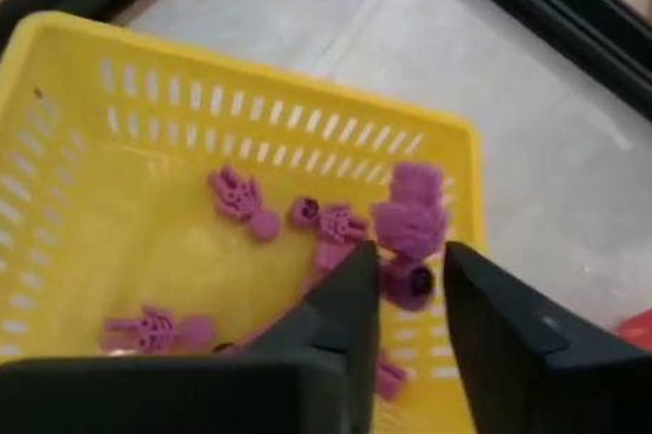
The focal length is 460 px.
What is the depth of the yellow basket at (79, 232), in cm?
15.8
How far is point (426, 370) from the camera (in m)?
0.188
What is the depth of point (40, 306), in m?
0.151
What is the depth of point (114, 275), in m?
0.166
